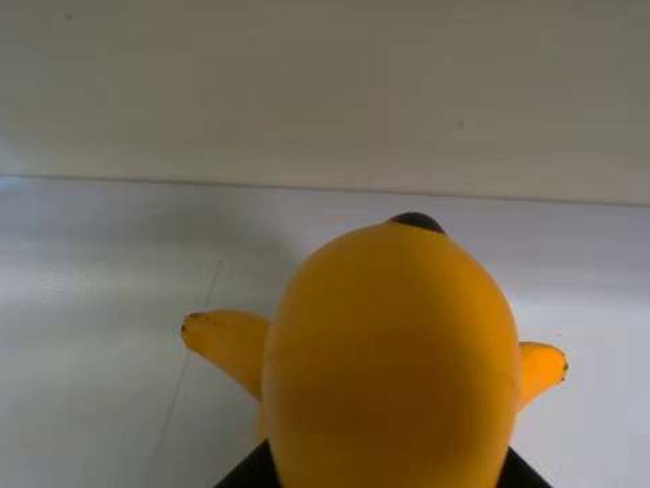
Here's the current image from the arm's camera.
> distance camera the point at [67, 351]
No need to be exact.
Around 19 centimeters.
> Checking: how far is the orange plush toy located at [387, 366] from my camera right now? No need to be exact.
Around 7 centimeters.
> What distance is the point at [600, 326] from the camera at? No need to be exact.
Around 17 centimeters.
